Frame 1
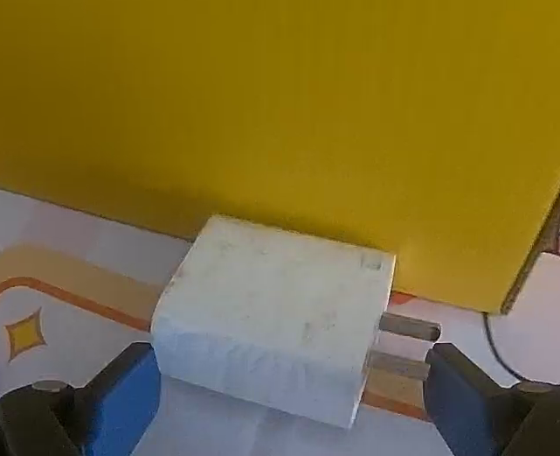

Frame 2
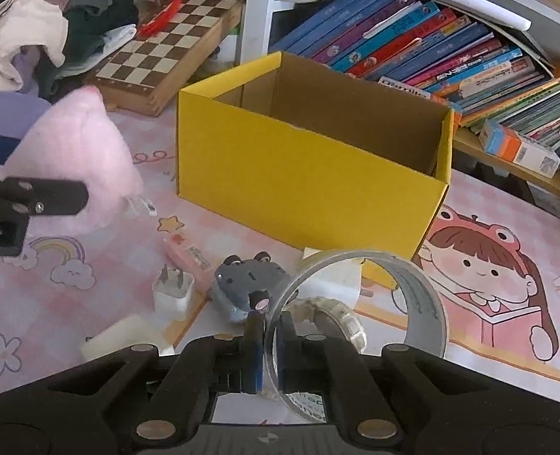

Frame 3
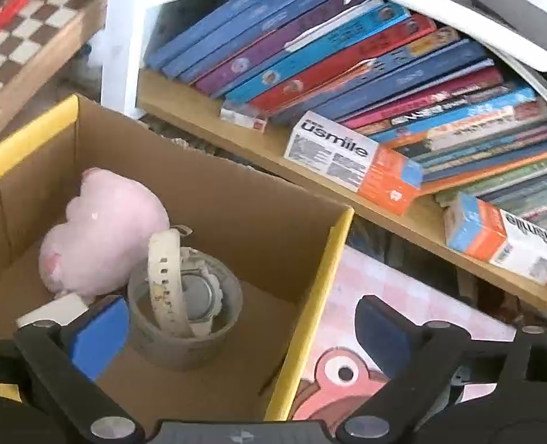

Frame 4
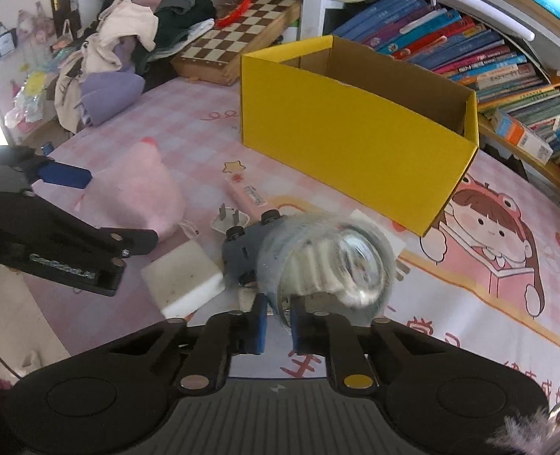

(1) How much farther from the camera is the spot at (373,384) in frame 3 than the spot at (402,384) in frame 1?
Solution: 167 millimeters
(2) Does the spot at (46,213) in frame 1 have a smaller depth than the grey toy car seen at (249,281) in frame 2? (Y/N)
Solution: Y
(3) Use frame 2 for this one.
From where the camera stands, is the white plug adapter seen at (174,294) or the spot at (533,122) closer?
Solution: the white plug adapter seen at (174,294)
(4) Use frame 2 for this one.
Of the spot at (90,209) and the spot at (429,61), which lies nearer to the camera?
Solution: the spot at (90,209)
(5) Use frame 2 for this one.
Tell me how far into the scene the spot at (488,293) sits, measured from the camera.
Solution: 341 millimeters
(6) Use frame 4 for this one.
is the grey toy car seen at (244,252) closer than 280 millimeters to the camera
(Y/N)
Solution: Y
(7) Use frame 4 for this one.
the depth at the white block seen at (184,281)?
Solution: 185 millimeters
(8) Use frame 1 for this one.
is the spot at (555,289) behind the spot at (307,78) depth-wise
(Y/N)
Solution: Y
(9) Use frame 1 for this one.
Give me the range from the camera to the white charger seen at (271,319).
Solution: 142 millimeters
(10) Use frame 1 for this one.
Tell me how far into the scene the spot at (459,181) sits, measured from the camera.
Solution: 140 millimeters
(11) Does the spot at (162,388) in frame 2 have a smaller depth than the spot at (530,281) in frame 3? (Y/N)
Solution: Y
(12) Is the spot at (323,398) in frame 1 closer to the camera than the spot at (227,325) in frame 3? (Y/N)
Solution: Y
